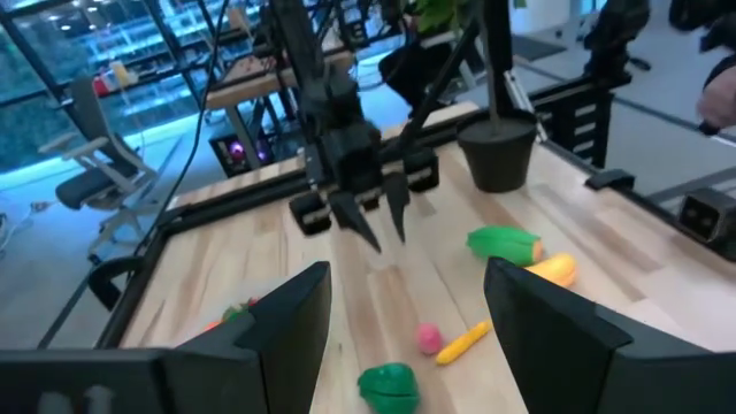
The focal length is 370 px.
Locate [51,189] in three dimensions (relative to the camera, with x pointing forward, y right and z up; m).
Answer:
(3.713, -3.228, 0.222)

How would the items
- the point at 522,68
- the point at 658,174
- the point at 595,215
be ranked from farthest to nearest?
the point at 522,68
the point at 658,174
the point at 595,215

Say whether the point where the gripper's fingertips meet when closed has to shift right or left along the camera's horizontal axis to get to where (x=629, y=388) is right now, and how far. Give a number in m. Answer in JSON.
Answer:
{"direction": "right", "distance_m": 0.028}

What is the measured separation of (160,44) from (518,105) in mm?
4186

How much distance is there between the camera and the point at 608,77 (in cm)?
79.2

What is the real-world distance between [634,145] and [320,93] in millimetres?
2414

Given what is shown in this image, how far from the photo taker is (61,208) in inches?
137.49

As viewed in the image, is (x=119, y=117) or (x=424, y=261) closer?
(x=424, y=261)

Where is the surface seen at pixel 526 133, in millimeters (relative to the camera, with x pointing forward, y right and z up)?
(503, 209, 105)

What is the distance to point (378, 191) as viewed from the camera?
1.543 feet

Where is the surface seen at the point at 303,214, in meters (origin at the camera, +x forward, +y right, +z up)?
(0.444, -0.082, -0.004)

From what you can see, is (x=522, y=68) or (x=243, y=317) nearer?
(x=243, y=317)

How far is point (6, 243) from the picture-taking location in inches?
123.04

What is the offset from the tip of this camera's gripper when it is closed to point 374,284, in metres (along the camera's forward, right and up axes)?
(0.380, -0.007, -0.077)

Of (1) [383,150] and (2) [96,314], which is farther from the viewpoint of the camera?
(2) [96,314]

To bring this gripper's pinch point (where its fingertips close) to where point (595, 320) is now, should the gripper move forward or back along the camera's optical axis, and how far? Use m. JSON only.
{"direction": "back", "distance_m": 0.042}

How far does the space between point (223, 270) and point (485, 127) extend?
47.1 cm

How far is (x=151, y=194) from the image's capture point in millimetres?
3006

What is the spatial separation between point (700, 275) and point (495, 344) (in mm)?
224

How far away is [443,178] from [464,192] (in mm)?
65

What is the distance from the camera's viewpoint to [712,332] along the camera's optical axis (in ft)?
1.084

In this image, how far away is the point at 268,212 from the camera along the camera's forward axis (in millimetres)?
725

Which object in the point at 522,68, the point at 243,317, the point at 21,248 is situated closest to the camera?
the point at 243,317

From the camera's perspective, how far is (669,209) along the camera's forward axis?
459 mm

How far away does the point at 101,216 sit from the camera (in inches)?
122.05

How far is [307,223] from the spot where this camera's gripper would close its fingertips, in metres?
0.359

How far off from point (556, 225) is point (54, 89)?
4934 millimetres
